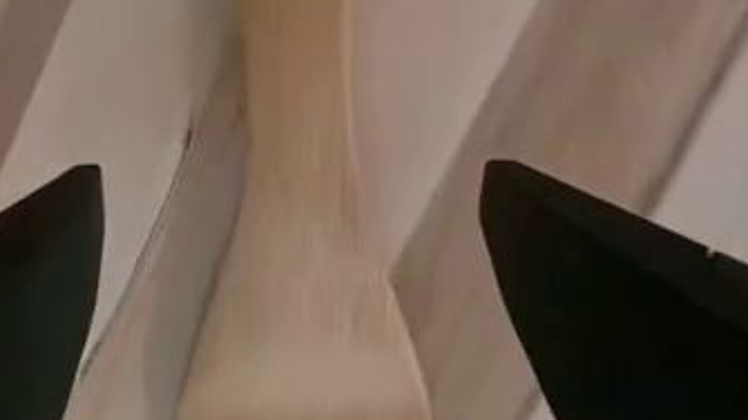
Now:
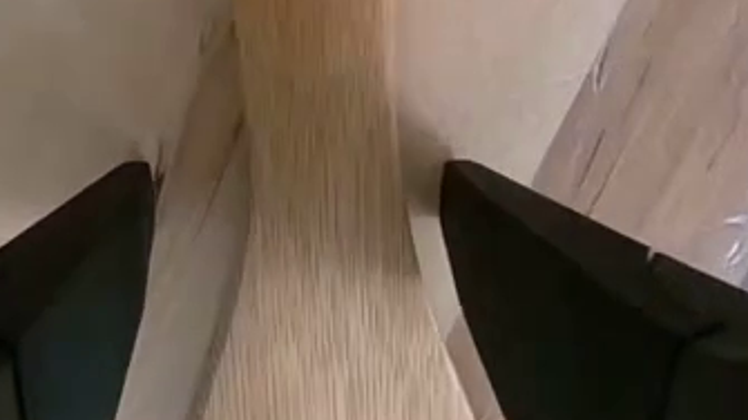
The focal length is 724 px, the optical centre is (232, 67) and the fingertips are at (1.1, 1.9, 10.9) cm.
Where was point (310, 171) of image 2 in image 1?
[290, 137]
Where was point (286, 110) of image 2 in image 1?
[275, 94]
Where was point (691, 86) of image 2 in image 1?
[576, 82]
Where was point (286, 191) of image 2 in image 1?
[273, 151]
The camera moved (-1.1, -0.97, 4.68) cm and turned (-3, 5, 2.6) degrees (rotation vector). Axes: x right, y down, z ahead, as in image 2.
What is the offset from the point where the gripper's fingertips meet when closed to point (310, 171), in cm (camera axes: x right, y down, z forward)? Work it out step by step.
Match in image 1: (290, 137)
Lens distortion: small
With the camera's turn undone = (290, 137) rotated by (3, -5, -2.6) degrees = (229, 97)
Shift in x = 229 - 310 = -81 px
Pixels from centre = 229 - 232 = -3 px
Depth = (focal length * move right - pixels from centre * move ahead) / shift = (724 * (-1.1) - (-3) * 4.68) / (-81) = (-796.4 - (-14.04)) / (-81) = -782.36 / (-81) = 9.7 cm
Right of the camera = (x - centre x) * depth / focal length = (310 - 232) * 9.7 / 724 = 1.0 cm
Down from the camera = (y - centre y) * depth / focal length = (171 - 67) * 9.7 / 724 = 1.4 cm
From the fingertips = (right, down, depth) - fingertips = (1.0, 1.4, 9.7) - (1.1, 1.9, 10.9) = (-0.1, -0.5, -1.2) cm
Between the fingers? yes
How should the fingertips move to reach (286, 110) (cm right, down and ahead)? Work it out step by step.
Match in image 1: (275, 94)
Lens distortion: small
With the camera's turn undone = (275, 94) rotated by (3, -5, -2.6) degrees = (212, 56)
Shift in x = 212 - 286 = -74 px
Pixels from centre = 212 - 232 = -20 px
Depth = (focal length * move right - pixels from centre * move ahead) / shift = (724 * (-1.1) - (-20) * 4.68) / (-74) = (-796.4 - (-93.6)) / (-74) = -702.8 / (-74) = 9.5 cm
Right of the camera = (x - centre x) * depth / focal length = (286 - 232) * 9.5 / 724 = 0.7 cm
Down from the camera = (y - centre y) * depth / focal length = (110 - 67) * 9.5 / 724 = 0.6 cm
From the fingertips = (right, down, depth) - fingertips = (0.7, 0.6, 9.5) - (1.1, 1.9, 10.9) = (-0.4, -1.3, -1.4) cm
Between the fingers? maybe
